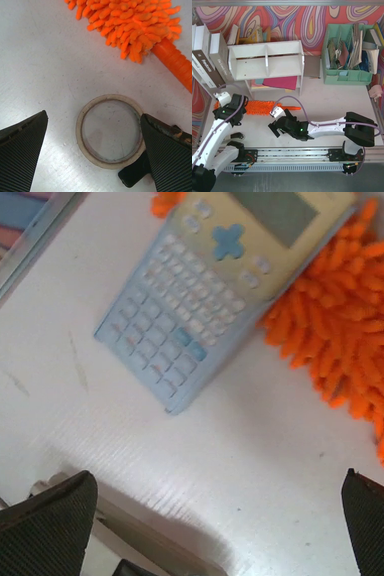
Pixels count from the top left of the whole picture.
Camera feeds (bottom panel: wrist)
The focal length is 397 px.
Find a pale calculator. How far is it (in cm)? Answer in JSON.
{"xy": [223, 283], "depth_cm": 22.3}
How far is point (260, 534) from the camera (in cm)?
26.8
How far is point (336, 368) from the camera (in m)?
0.23
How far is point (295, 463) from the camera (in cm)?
26.3
